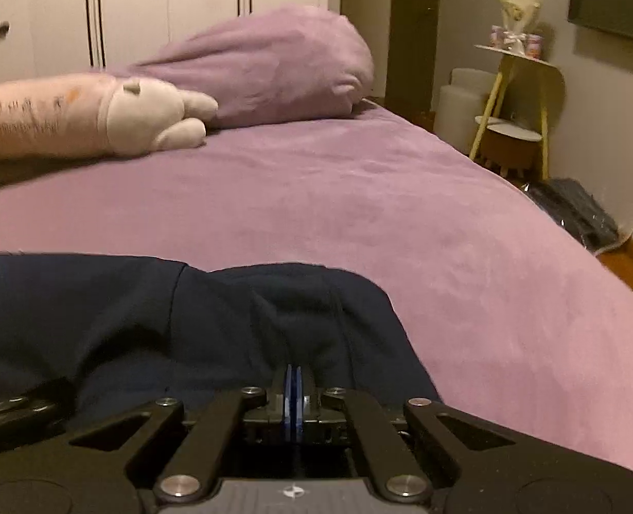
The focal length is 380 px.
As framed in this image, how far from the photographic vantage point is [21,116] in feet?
1.577

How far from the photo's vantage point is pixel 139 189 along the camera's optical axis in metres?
0.464

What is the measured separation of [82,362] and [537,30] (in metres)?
2.227

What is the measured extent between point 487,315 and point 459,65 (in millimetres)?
2731

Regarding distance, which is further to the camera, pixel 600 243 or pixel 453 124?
pixel 453 124

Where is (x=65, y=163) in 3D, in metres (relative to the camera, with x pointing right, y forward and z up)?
(-0.455, 0.584, 0.180)

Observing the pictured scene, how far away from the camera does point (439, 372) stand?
23.0 centimetres

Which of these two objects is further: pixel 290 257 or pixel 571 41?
pixel 571 41

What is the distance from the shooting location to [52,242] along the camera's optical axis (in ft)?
1.181

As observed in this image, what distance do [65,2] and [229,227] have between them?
2.057 m

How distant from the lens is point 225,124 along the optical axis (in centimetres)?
68.5

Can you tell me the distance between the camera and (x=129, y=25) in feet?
5.138

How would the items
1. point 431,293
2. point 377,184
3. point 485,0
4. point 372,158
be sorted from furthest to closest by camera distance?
point 485,0 > point 372,158 > point 377,184 > point 431,293

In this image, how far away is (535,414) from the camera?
0.197 meters

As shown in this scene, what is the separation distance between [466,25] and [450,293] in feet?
8.897

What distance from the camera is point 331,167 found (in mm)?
505

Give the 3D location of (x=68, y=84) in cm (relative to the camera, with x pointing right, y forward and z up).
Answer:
(-41.8, 51.4, 30.8)

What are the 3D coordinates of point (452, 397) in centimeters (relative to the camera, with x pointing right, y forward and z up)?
(8.4, 21.3, -8.4)

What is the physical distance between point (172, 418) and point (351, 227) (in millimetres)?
314

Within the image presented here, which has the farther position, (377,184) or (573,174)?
(573,174)

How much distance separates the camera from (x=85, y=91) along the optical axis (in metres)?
0.517

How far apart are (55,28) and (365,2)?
2.778 metres

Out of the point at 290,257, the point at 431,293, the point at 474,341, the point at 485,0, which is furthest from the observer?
the point at 485,0
